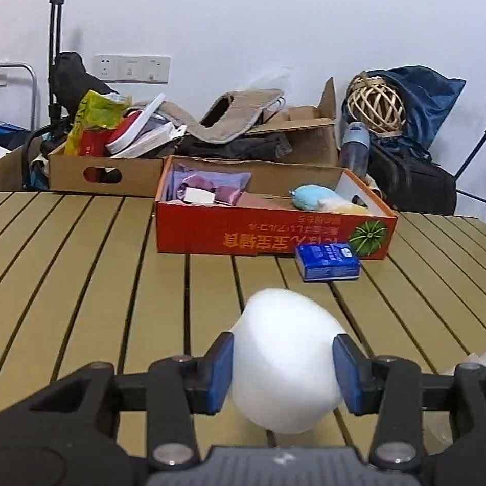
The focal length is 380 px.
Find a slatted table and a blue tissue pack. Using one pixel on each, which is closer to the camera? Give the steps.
Slatted table: at (59, 276), depth ~ 39.6 cm
Blue tissue pack: at (328, 262), depth ~ 47.8 cm
Compare the depths: 39.6 < 47.8
Closer: slatted table
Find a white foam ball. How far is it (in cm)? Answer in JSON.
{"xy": [286, 358], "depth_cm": 13.9}
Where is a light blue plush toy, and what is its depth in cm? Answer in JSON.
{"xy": [311, 195], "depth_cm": 65.0}
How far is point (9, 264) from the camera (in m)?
0.399
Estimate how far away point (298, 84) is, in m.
1.172
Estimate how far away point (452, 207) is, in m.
1.027
